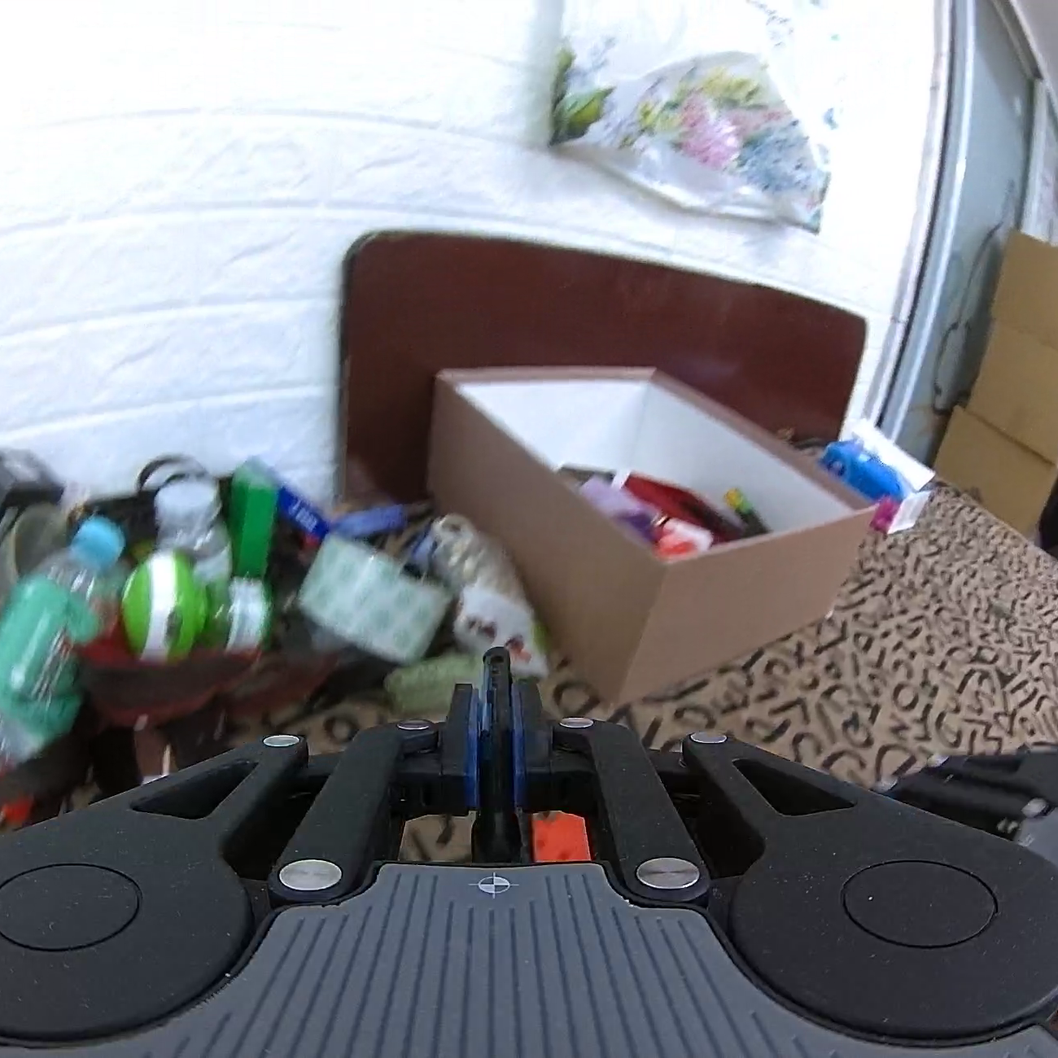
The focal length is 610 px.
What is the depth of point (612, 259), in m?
0.539
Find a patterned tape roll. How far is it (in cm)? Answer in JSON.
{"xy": [358, 592], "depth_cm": 33.7}
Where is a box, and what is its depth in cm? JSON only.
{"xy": [638, 622], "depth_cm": 33.6}
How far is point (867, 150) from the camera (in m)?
0.671
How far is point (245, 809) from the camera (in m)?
0.072
